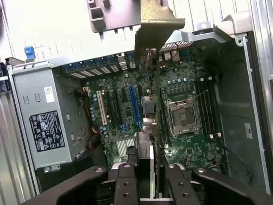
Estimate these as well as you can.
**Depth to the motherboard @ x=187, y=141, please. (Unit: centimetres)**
Estimated at 43.2 centimetres.

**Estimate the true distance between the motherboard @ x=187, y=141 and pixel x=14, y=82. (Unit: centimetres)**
About 39.3 centimetres apart.

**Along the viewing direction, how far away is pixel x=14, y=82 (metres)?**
I'd say 0.278 metres.

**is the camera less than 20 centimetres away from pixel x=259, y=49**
No.

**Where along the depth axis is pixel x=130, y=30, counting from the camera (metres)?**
I'd estimate 0.439 metres.

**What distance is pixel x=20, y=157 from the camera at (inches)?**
That's 17.7 inches.

